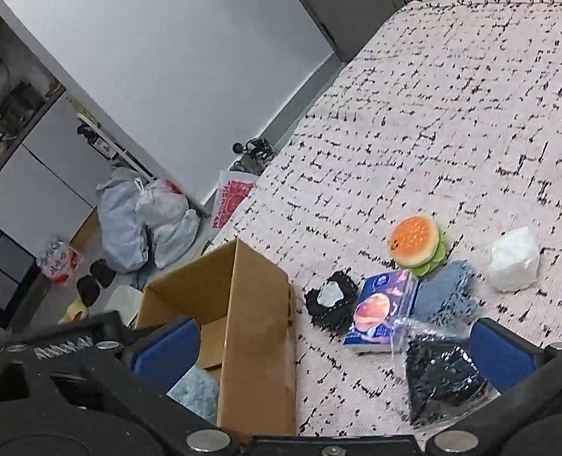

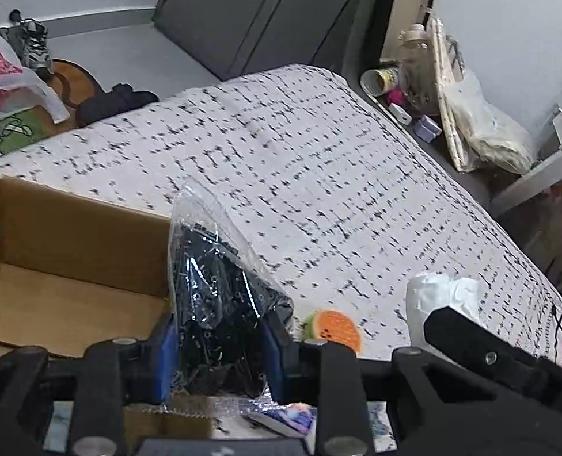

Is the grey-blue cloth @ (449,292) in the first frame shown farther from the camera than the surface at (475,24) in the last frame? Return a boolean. False
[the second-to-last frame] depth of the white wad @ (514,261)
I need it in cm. About 26.9 centimeters
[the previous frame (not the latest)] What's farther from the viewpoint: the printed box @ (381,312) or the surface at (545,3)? The surface at (545,3)
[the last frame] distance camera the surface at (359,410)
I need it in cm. About 7.4 centimeters
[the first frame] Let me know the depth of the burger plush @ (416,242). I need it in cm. About 34.9 centimeters
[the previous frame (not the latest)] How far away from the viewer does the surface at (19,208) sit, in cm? About 220.9 centimeters
